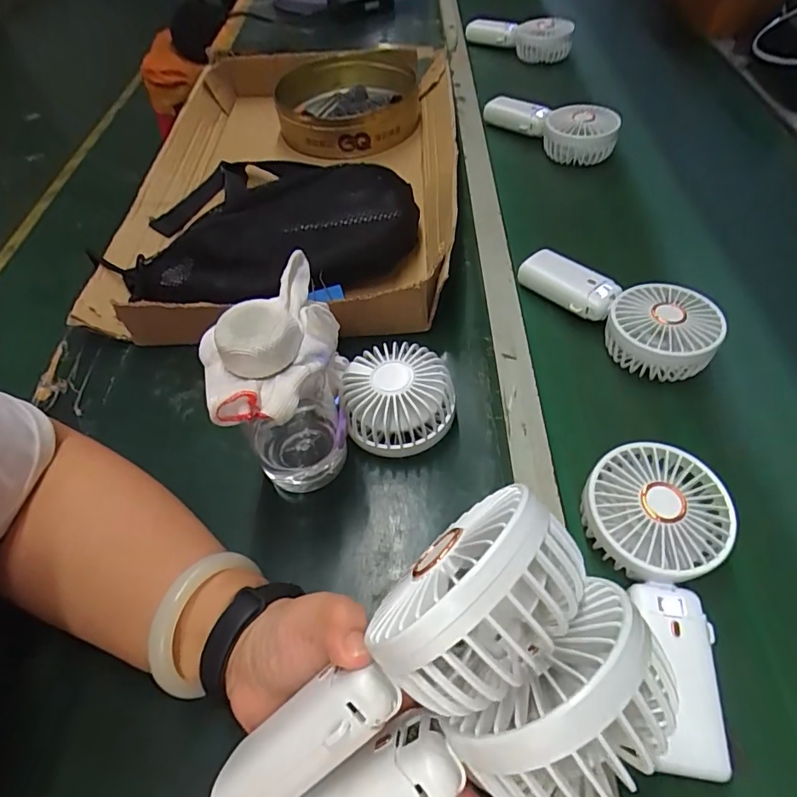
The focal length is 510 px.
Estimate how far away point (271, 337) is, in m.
0.274
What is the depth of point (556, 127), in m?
0.649
